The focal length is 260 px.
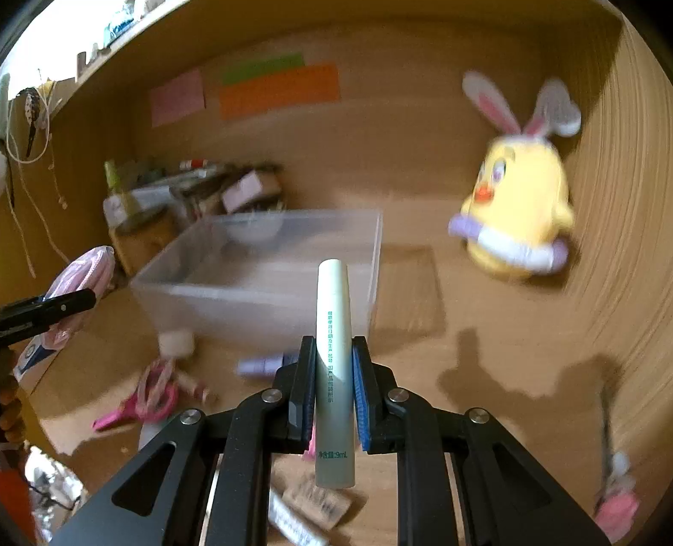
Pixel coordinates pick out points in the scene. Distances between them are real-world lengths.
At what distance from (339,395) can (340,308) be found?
0.123 ft

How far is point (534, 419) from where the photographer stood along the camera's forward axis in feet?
0.471

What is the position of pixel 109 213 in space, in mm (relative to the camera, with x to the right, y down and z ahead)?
(-400, -109, 329)

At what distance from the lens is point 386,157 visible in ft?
1.207

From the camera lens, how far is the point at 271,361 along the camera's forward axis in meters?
0.204

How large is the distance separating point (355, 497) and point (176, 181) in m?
0.435

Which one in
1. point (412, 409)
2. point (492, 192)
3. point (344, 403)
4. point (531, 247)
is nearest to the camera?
point (412, 409)

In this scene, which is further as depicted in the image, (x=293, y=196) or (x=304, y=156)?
(x=293, y=196)

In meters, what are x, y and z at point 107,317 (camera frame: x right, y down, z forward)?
(-0.363, 0.068, 0.295)

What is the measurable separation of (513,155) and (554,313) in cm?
18.9

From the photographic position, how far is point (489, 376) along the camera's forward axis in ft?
0.620

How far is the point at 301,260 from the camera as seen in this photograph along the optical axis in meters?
0.358

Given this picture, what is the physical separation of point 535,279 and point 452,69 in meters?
0.315

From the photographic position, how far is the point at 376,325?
0.258 metres

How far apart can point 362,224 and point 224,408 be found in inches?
9.68

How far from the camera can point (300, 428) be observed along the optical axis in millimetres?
68

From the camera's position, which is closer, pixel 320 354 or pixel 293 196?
pixel 320 354

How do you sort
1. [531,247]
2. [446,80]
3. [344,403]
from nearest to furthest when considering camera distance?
[344,403] → [531,247] → [446,80]

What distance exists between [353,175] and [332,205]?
2.44 inches

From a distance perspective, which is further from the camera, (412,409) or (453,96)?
(453,96)

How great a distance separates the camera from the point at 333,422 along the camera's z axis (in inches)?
3.51

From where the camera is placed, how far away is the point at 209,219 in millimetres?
345

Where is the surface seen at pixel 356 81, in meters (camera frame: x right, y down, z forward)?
(0.031, -0.277, 0.307)
